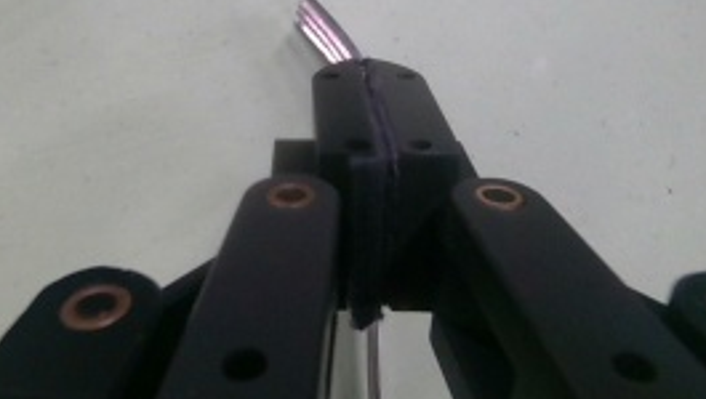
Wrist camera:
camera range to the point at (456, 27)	5.9in
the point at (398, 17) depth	5.7in
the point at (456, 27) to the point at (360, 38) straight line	1.1in
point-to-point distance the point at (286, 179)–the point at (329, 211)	0.4in
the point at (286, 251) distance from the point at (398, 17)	3.7in
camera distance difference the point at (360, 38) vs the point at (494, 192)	2.2in
